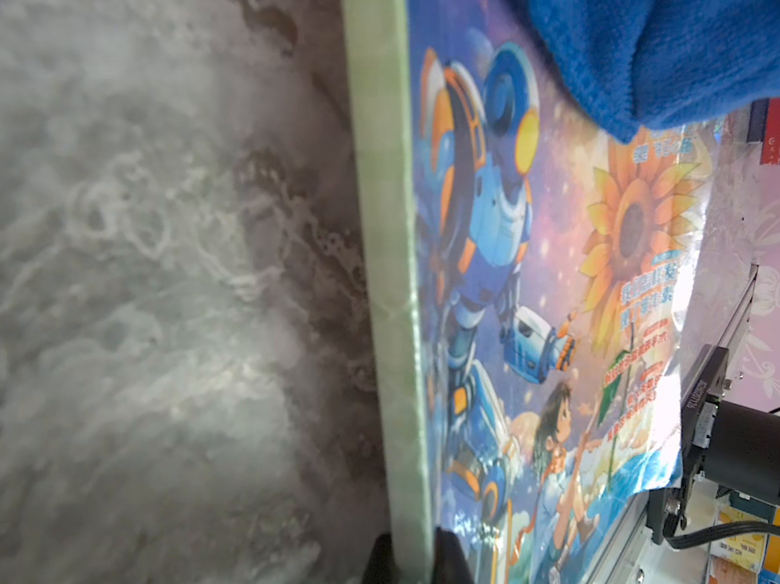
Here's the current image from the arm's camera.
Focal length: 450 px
(1) What's the planar correction from the current tool axis to the cloth at column 699, row 9? (Unit: inches) Answer in JSON. Positive means right and down.
Solution: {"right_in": 2.3, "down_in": -3.8}
(2) Along the tool's pointing axis, how far past the tip is the cloth at column 699, row 9? (Unit: inches) Answer in JSON.
Solution: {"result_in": 1.9}
